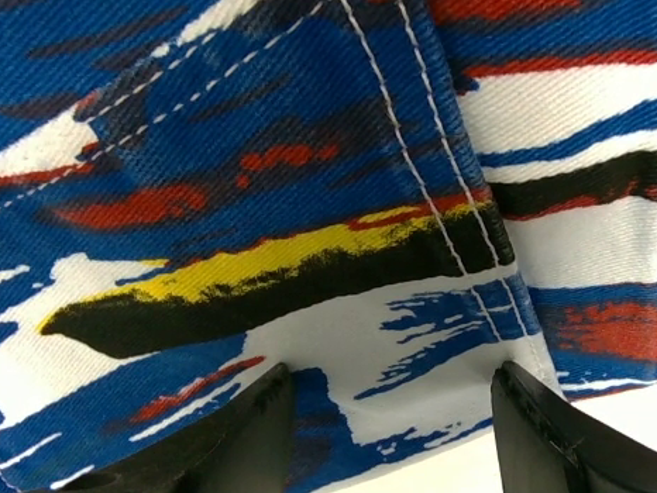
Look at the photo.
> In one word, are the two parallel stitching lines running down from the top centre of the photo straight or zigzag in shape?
Straight
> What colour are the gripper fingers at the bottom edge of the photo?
Black
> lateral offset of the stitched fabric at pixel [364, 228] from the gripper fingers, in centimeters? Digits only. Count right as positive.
-0.5
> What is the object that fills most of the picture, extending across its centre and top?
It is a piece of stitched fabric with a multicoloured, brushstroke-like pattern.
